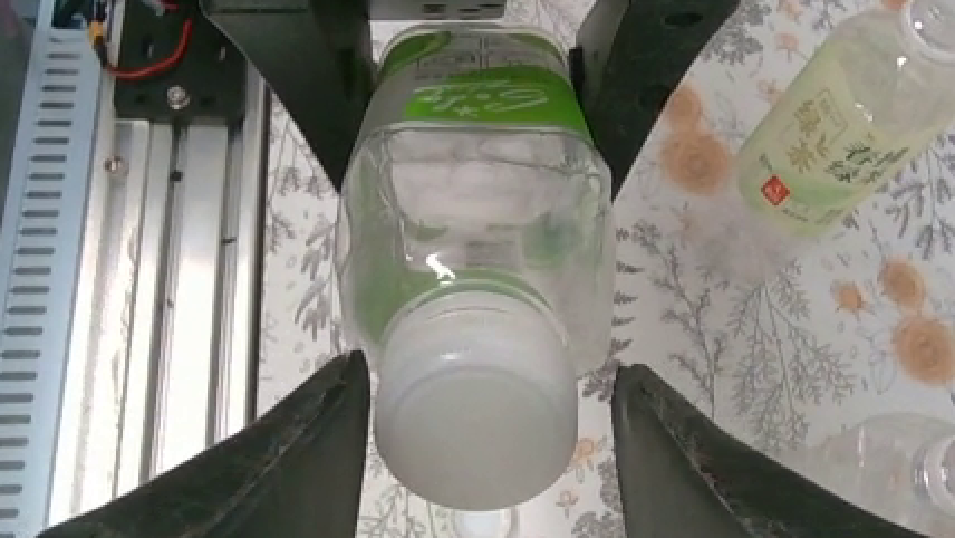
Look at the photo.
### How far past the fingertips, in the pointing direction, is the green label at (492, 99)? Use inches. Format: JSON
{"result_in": 2.7}

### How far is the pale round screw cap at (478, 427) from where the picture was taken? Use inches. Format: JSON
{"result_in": 5.3}

